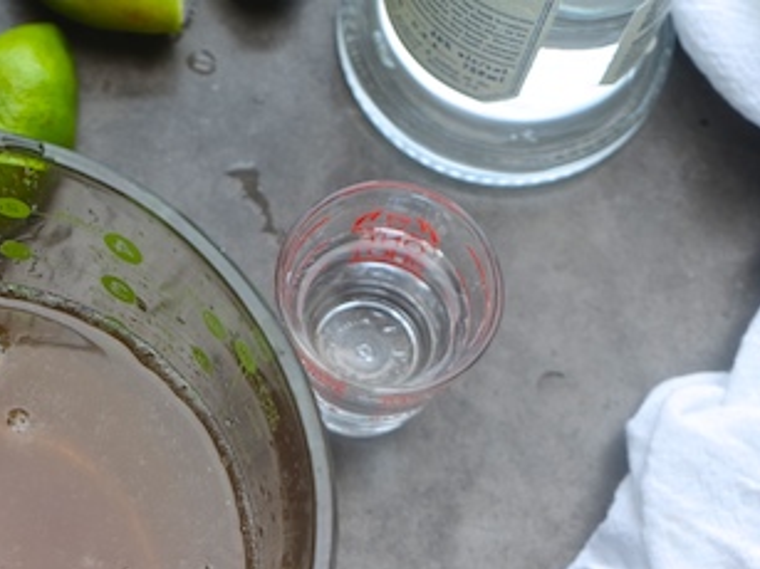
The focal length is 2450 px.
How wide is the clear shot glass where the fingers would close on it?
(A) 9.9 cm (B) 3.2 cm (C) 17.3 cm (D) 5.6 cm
D
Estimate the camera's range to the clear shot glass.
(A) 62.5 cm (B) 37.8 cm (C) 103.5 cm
A
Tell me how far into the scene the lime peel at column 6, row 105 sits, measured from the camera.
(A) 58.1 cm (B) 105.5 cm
A
